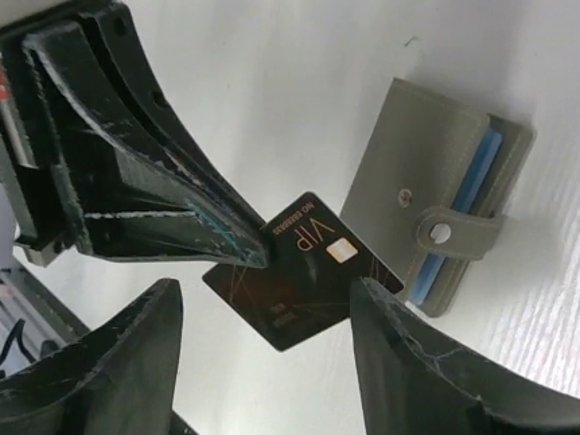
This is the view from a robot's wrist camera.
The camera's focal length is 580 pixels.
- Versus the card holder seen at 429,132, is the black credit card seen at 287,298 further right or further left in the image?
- Left
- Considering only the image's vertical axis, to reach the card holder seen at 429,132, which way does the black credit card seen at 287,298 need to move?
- Up
